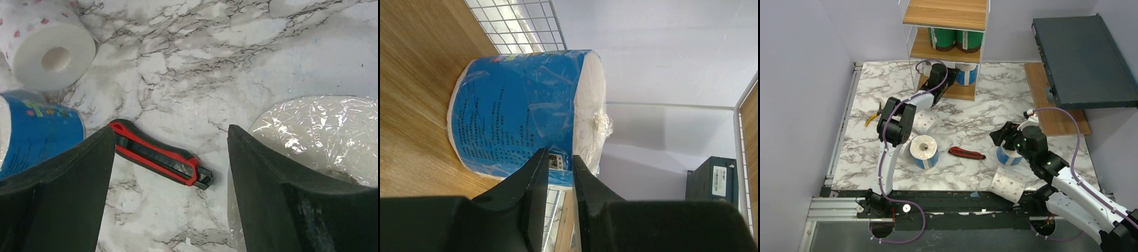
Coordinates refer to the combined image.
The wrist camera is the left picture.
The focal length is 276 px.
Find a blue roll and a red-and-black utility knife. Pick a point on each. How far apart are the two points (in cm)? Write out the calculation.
Blue roll: at (21, 137), depth ≈ 30.9 cm
Red-and-black utility knife: at (157, 154), depth ≈ 29.9 cm
Offset in the image plane ≈ 15.7 cm
Depth offset = 30.9 − 29.9 = 1.0 cm
Total distance = √(offset in the image plane² + depth offset²) = √(15.7² + 1.0²) = 15.7 cm
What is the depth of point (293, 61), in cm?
25.2
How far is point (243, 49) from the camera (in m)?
0.28
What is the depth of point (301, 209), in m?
0.06
